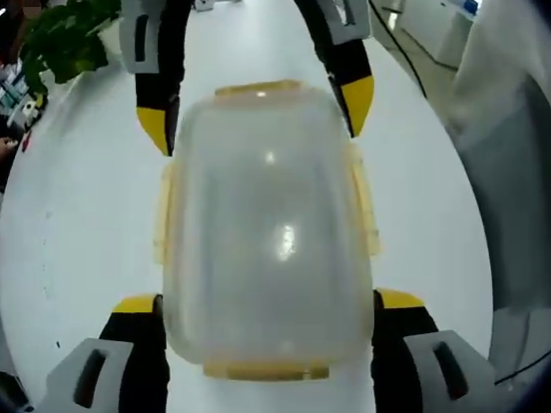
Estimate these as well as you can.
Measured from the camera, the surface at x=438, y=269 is 15.3 centimeters away.
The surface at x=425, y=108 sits 21.1 centimeters from the camera.
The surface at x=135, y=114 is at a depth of 23.4 centimeters.
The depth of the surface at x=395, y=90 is 22.2 centimeters.
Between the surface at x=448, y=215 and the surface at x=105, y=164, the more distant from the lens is the surface at x=105, y=164.
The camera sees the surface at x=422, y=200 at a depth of 17.5 centimeters.
